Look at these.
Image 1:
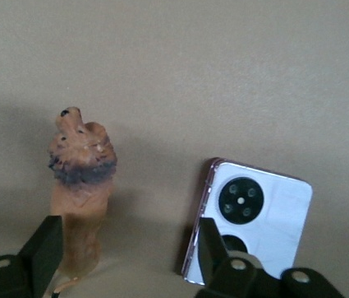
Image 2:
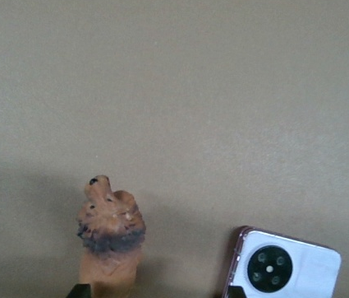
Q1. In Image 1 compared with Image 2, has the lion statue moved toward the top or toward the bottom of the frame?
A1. toward the top

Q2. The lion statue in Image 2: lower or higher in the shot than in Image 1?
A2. lower

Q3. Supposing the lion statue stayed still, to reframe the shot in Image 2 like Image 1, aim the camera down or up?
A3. down

